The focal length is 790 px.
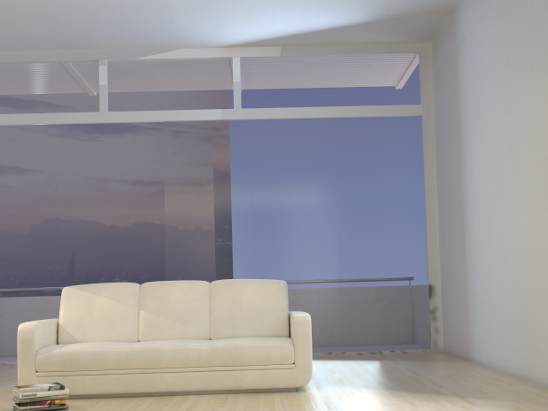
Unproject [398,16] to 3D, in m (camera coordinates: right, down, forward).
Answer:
(1.31, -1.97, 8.32)

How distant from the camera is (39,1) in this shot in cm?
766

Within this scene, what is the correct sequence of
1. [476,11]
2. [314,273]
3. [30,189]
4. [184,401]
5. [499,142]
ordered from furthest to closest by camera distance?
1. [30,189]
2. [314,273]
3. [476,11]
4. [499,142]
5. [184,401]

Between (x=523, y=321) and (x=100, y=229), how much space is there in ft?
32.2

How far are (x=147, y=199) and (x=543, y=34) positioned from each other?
10548 mm

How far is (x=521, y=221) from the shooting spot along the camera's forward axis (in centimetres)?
608

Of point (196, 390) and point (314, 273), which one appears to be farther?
point (314, 273)

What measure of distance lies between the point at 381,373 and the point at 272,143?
3.32 m

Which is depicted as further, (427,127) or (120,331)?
(427,127)

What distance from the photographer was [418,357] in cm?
829

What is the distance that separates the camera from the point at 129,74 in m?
9.94

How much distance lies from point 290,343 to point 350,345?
325 cm

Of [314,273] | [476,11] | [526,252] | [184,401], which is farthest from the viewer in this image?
[314,273]

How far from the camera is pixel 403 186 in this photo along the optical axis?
9094 mm

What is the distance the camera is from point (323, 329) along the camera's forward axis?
29.2ft

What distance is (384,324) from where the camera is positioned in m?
8.92

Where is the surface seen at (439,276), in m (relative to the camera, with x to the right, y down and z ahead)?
(1.90, 0.82, 8.95)

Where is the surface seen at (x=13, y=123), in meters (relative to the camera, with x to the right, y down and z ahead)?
(-2.98, -0.93, 9.10)

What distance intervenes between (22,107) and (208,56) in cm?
619

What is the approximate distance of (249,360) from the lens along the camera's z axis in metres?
5.72

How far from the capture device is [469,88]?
7.56 m

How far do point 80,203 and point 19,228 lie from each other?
1.23m

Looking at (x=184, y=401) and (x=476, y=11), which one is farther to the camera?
(x=476, y=11)
